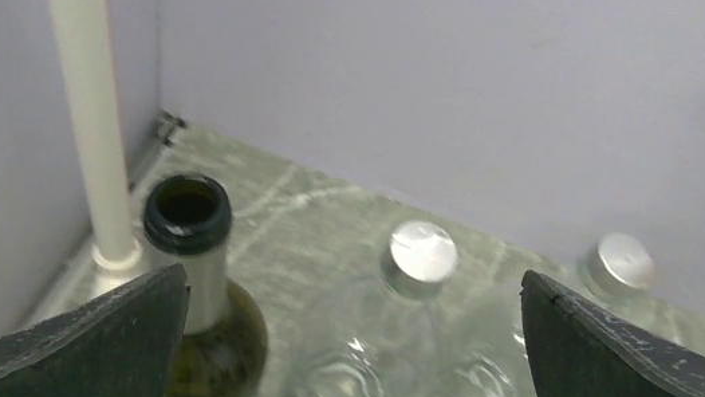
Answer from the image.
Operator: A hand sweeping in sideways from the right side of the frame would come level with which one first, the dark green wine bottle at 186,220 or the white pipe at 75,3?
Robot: The dark green wine bottle.
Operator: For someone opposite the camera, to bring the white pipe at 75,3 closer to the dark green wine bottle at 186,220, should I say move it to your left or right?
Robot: Left.
